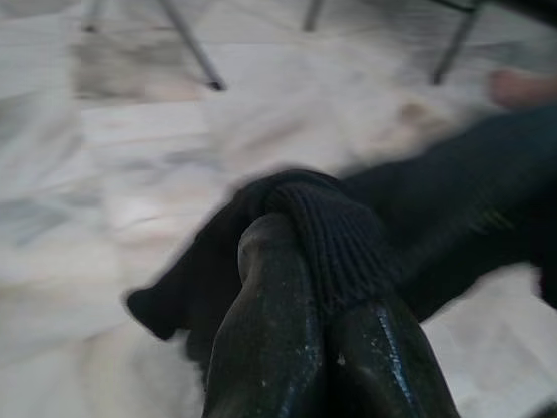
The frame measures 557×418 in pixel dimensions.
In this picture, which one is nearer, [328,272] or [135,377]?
[328,272]

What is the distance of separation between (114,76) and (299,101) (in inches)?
17.91

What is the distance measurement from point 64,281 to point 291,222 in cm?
82.5

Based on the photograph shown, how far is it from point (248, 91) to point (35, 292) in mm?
646

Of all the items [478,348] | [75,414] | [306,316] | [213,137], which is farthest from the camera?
[213,137]

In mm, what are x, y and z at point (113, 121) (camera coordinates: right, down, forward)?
(-380, -200, 919)

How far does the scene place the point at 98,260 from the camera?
0.79 metres

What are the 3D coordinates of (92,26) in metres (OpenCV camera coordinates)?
(-0.482, -0.471, 1.036)

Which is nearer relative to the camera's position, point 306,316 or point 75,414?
point 306,316

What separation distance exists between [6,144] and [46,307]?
381 millimetres

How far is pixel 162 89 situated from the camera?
0.97 meters

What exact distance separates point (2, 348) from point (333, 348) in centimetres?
87.1

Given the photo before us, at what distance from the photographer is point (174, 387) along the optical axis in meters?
0.68

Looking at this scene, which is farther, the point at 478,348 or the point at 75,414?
the point at 478,348

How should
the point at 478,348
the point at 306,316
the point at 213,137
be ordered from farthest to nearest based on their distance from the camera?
the point at 213,137, the point at 478,348, the point at 306,316

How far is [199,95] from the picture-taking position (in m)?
0.98

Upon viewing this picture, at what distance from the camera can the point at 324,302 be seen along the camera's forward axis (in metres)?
0.06

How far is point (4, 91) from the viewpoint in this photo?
0.93m

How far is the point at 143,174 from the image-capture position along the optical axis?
869mm

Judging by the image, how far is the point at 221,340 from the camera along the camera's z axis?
0.195 feet

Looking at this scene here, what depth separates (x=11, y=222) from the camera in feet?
2.65

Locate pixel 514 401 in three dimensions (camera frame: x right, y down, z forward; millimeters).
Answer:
(428, 349, 718)

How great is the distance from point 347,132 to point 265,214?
90.2 cm
